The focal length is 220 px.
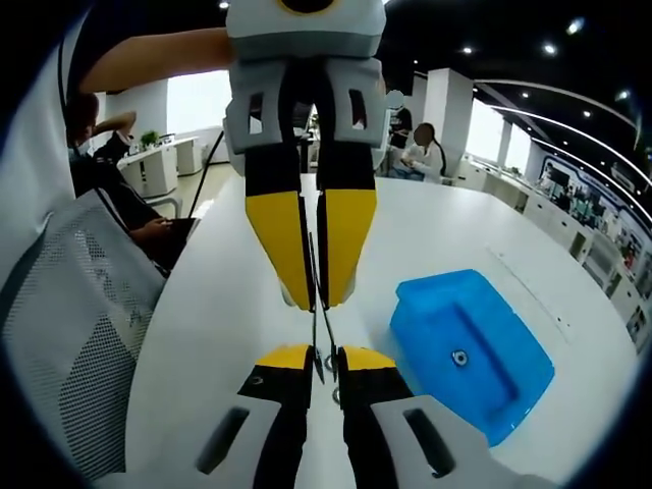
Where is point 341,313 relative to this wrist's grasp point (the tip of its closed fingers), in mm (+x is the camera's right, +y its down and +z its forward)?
(11, 6, 97)

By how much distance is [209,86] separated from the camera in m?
2.87

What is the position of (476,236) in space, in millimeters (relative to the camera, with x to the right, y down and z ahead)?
(344, -29, 413)

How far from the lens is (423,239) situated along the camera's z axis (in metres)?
0.37

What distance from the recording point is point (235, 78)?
78mm

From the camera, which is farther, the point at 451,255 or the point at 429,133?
the point at 429,133

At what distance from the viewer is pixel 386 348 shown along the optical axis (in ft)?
0.61

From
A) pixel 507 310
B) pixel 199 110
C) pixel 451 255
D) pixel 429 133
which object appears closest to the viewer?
pixel 507 310

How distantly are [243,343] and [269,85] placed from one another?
201 millimetres

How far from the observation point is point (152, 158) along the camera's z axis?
2.14 m

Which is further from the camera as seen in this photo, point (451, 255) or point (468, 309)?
point (451, 255)

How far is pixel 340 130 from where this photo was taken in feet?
0.27

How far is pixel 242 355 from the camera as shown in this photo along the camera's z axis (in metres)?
0.17

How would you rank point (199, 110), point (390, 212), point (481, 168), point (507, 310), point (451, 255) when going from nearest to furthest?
1. point (507, 310)
2. point (451, 255)
3. point (390, 212)
4. point (481, 168)
5. point (199, 110)

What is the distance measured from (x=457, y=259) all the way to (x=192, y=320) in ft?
1.32

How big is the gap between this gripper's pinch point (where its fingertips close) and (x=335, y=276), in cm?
6.6

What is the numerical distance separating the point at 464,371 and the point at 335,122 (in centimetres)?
23.2

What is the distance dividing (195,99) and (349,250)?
4.96 meters

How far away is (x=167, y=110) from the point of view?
284.3 centimetres

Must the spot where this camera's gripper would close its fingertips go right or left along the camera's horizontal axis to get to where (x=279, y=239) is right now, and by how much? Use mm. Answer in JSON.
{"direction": "left", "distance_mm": 22}

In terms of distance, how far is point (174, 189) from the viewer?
8.872 ft

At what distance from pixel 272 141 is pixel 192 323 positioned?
0.20m

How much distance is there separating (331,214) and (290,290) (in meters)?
0.03

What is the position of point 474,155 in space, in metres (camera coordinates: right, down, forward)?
(3.296, -2.116, 3.684)

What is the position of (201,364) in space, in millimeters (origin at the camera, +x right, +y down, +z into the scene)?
(-114, 104, 150)

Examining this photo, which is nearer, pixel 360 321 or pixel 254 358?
pixel 254 358

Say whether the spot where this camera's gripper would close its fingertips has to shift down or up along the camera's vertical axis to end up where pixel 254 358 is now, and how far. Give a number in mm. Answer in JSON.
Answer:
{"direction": "down", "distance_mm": 35}
